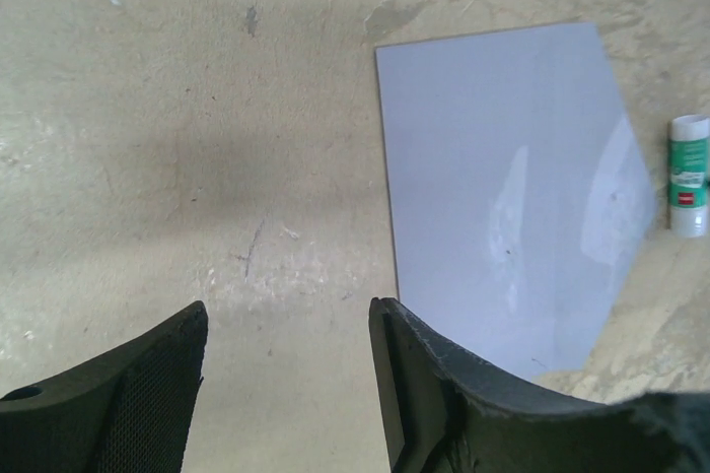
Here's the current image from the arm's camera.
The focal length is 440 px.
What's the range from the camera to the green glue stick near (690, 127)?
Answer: Roughly 27.5 centimetres.
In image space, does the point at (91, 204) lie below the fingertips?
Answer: No.
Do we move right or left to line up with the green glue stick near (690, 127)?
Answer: Right.
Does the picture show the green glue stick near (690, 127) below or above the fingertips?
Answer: Above.
